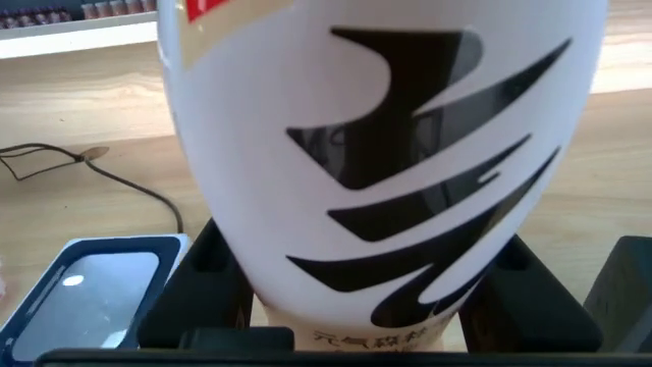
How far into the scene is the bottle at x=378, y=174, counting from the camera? 5.2 cm
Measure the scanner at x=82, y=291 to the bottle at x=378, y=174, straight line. 23.2 cm
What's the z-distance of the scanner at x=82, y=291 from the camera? 20.7 cm
